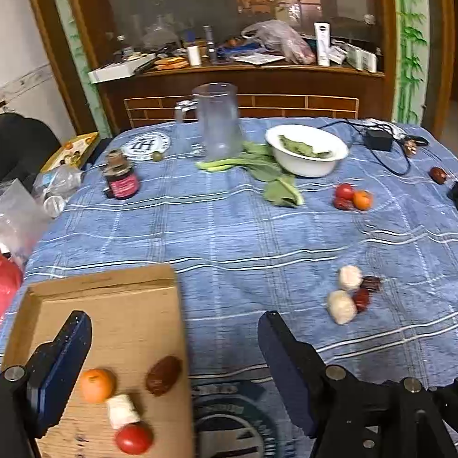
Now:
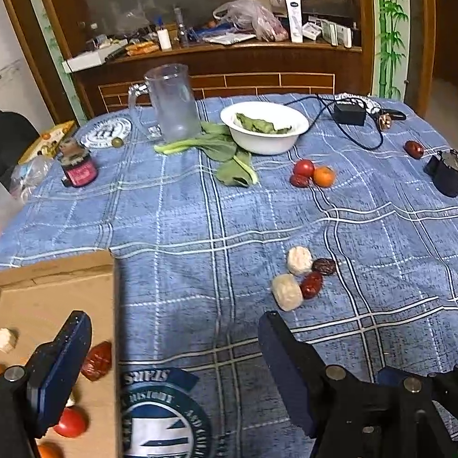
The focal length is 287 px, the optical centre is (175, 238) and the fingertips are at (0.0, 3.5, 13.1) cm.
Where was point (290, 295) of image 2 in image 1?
[345, 310]
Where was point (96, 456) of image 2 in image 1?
out of view
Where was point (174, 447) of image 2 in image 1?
[244, 457]
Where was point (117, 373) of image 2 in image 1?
[186, 388]
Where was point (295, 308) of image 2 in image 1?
[348, 321]
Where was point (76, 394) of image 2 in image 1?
[139, 410]
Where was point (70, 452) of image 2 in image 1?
out of view
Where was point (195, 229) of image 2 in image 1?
[249, 247]
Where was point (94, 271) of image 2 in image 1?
[149, 285]
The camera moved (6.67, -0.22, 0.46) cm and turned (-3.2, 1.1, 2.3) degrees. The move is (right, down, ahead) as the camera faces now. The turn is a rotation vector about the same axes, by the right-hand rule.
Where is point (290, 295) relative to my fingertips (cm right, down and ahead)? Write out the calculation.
Match in image 1: (345, 310)
Lens distortion: too large to triangulate
Depth by eye: about 26.3 cm
Right of the camera: about 11.4 cm
Down from the camera: about 5.7 cm
From the fingertips = (right, down, depth) - fingertips = (11.4, 5.7, 26.3) - (0.0, 3.5, 13.1) = (11.4, 2.2, 13.2) cm
Between the fingers? no
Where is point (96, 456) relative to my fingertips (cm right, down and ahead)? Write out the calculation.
Match in image 1: out of view, so can't triangulate
Depth by eye: about 20.3 cm
Right of the camera: about -7.4 cm
Down from the camera: about 20.3 cm
From the fingertips = (right, down, depth) - fingertips = (-7.4, 20.3, 20.3) - (0.0, 3.5, 13.1) = (-7.4, 16.8, 7.2) cm
Between the fingers? no
